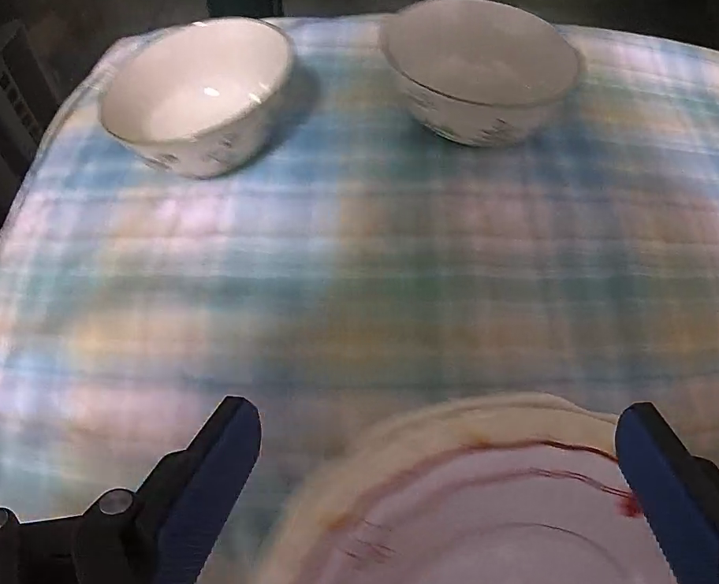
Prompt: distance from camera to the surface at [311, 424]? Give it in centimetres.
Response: approximately 22.9cm

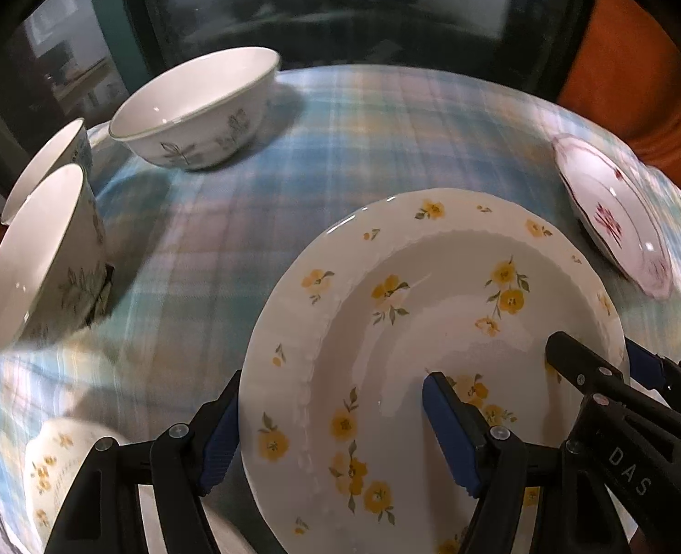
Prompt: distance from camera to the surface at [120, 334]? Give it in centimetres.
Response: approximately 13.1cm

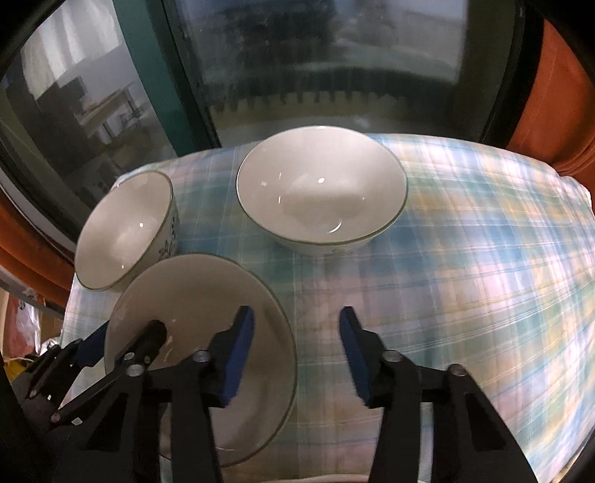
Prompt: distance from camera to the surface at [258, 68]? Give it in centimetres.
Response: approximately 32.5cm

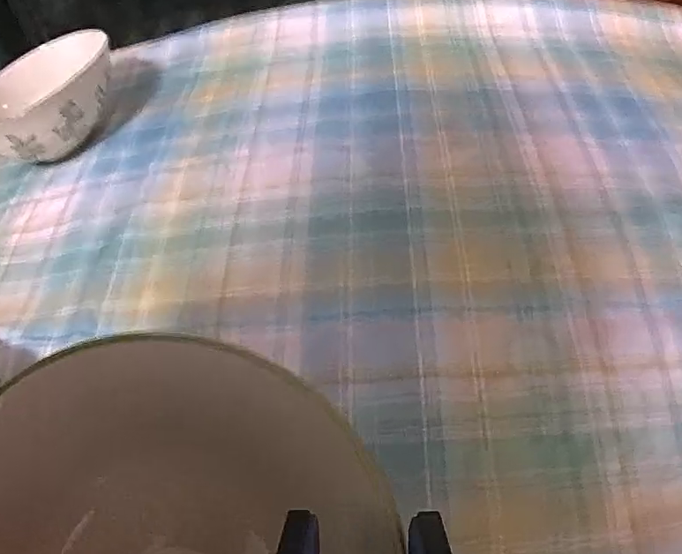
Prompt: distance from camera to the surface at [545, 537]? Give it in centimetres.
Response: approximately 17.7cm

